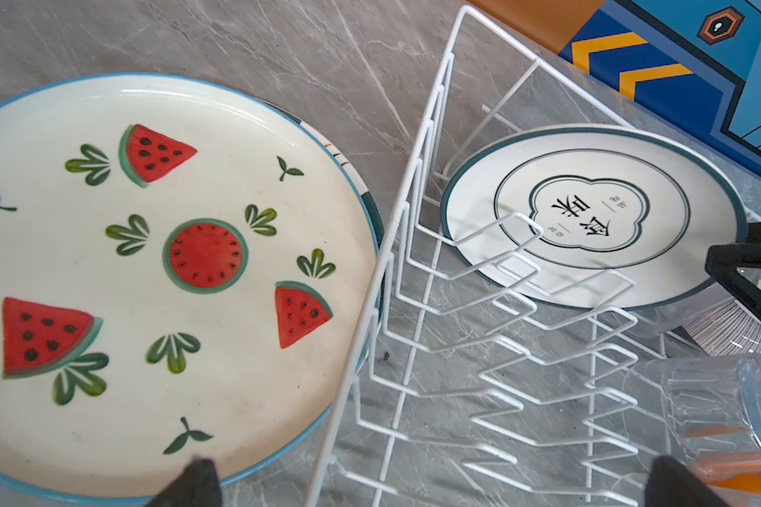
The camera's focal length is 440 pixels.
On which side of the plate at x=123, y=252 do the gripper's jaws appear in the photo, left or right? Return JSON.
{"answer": "right"}

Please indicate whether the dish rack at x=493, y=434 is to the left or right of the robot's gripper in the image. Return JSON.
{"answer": "right"}

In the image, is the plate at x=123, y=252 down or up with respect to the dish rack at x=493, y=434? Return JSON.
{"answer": "up"}

